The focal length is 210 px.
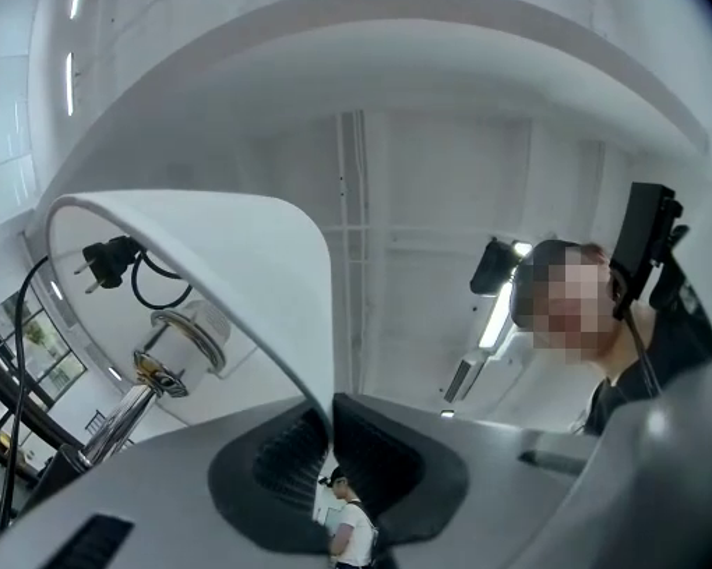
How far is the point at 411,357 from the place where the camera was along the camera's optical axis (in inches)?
122.89

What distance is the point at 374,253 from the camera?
7.672 feet

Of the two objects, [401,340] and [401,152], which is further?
[401,340]

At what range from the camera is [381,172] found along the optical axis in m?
1.920

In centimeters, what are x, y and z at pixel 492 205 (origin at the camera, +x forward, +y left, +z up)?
(197.4, -140.7, 80.2)

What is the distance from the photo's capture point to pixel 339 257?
2424 millimetres

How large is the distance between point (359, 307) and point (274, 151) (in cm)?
208.8

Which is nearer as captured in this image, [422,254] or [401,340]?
[422,254]

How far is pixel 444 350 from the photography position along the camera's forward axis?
2967 millimetres

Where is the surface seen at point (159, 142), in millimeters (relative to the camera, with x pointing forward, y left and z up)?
(1707, 2402, 1879)

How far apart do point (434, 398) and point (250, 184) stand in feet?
14.751

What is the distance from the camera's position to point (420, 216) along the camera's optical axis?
212.9cm

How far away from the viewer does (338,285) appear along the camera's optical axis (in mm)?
2612

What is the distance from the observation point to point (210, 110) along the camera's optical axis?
1.616 metres

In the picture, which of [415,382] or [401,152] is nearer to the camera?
[401,152]

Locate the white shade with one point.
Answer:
(240, 265)

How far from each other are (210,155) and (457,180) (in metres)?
2.740

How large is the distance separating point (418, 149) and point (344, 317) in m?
2.138
